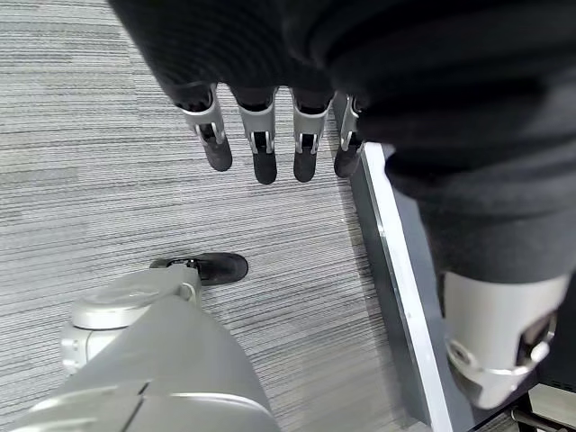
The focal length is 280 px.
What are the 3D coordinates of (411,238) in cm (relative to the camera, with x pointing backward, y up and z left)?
(-54.6, -1.3, -22.6)

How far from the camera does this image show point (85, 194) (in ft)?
1.67

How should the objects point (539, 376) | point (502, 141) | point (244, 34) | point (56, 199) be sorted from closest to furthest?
point (502, 141) → point (244, 34) → point (56, 199) → point (539, 376)

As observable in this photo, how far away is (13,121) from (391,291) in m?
0.75

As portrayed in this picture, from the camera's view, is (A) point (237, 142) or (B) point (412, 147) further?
(A) point (237, 142)

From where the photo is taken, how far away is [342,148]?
178mm

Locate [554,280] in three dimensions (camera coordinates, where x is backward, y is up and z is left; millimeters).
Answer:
(-65, -11, -59)

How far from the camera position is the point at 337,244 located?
0.65 m

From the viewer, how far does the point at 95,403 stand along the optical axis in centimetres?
8.8

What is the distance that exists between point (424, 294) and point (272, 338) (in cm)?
30.9

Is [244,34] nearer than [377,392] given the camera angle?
Yes

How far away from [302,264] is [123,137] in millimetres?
434

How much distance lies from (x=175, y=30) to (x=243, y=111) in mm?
77

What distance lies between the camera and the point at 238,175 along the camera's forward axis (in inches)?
23.53

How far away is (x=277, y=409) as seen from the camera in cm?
55.7

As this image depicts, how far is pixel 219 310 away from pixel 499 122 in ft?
1.85

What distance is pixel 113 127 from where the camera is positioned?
53.9cm

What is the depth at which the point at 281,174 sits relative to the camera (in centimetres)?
62.8

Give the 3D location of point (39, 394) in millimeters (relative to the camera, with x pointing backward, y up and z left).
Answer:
(-458, -266, 419)

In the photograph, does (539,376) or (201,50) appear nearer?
(201,50)

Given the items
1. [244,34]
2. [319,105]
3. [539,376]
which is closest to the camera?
[244,34]

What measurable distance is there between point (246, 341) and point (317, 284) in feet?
0.62

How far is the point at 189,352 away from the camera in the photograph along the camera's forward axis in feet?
0.44
